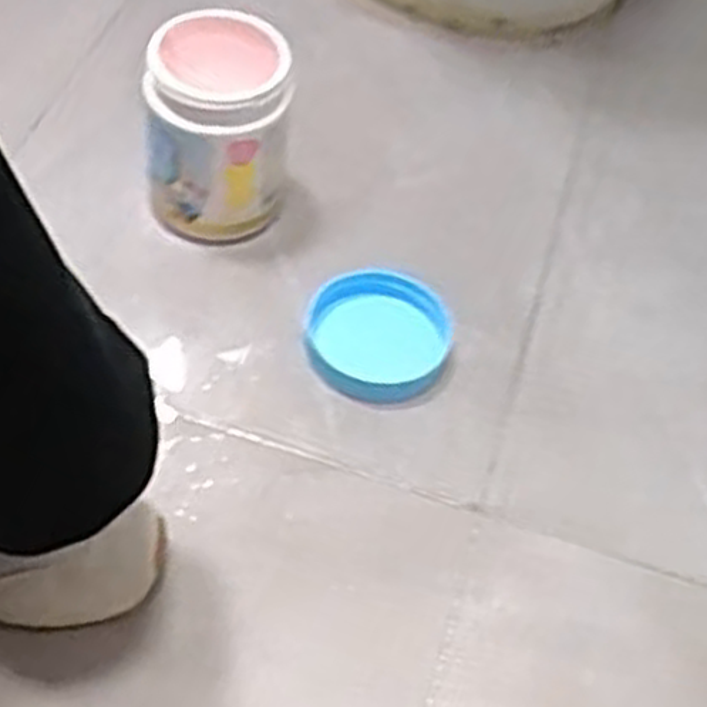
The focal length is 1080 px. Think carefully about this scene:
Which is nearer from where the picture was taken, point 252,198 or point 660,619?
point 660,619

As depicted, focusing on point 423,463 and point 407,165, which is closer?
point 423,463

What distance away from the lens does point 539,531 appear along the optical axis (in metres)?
0.650

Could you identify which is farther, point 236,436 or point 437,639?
point 236,436

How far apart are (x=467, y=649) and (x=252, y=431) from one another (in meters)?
0.187

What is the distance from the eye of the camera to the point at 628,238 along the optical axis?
795mm

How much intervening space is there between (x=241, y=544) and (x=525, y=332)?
25.1 centimetres

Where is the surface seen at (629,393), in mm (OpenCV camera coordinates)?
(183, 27, 724)

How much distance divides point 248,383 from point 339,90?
0.998 ft

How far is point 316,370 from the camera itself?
692 millimetres

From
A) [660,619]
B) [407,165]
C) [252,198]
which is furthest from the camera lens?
[407,165]

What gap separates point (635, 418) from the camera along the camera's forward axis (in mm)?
714

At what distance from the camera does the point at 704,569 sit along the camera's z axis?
64.3 centimetres

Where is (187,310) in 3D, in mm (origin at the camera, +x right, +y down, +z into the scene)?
(-109, -27, 704)

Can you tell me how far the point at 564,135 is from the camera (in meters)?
0.840

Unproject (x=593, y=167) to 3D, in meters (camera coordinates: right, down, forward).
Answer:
(0.179, -0.138, 0.828)

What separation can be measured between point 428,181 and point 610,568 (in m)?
0.335

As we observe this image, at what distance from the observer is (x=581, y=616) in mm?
622

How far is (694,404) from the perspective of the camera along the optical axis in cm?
72.3

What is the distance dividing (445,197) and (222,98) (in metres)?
0.211

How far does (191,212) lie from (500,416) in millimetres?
248

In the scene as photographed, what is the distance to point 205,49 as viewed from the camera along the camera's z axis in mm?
702

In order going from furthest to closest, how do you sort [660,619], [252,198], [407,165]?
[407,165] → [252,198] → [660,619]
